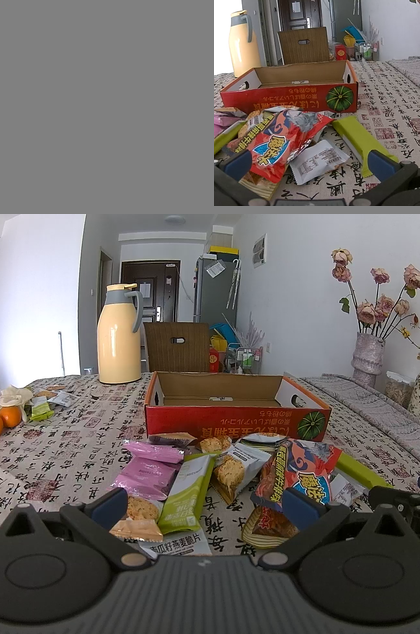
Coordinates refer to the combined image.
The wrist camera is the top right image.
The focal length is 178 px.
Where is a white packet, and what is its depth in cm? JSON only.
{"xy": [317, 159], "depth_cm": 23.9}
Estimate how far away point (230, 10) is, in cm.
246.7
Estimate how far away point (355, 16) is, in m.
2.836
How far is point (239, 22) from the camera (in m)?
0.683
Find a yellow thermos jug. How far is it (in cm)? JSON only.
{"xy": [243, 44], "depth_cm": 71.4}
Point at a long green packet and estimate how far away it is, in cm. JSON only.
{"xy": [360, 140], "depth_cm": 26.6}
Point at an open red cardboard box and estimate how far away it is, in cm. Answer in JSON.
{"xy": [291, 97], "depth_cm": 38.3}
